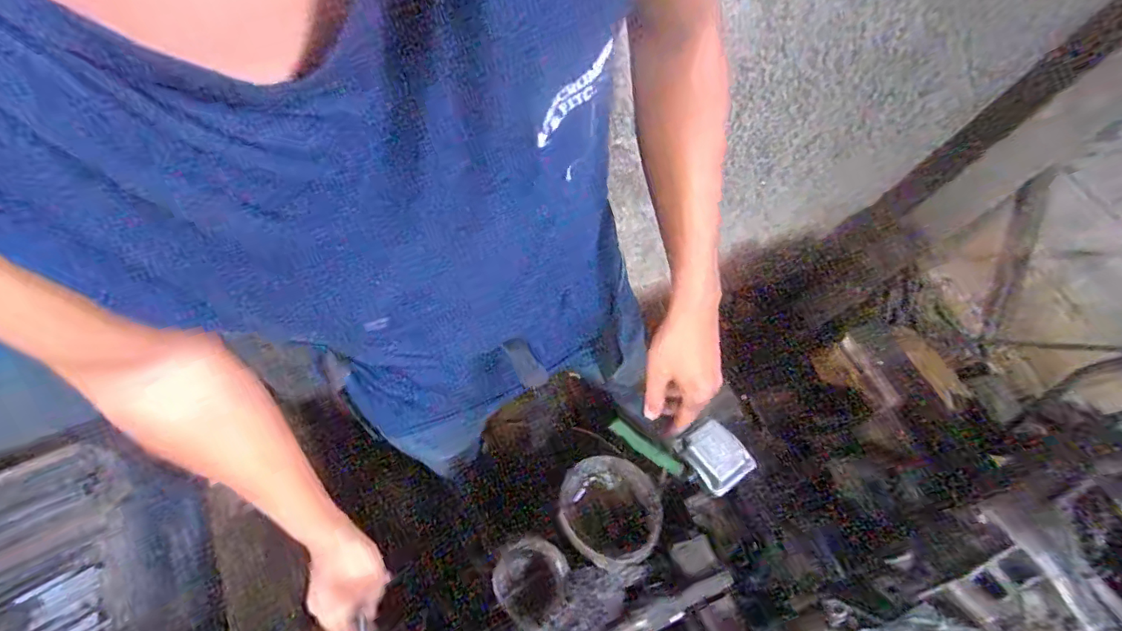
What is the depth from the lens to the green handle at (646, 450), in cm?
68.8
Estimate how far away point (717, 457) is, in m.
0.663
